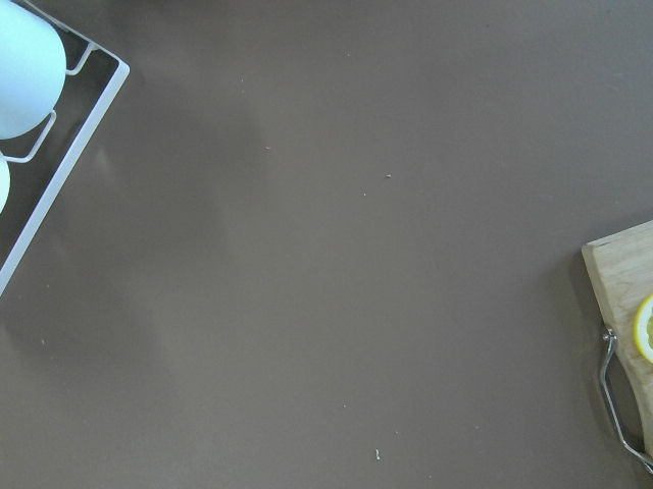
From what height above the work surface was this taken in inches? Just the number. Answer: 13.6
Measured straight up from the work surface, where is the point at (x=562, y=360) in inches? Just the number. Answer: 0.0
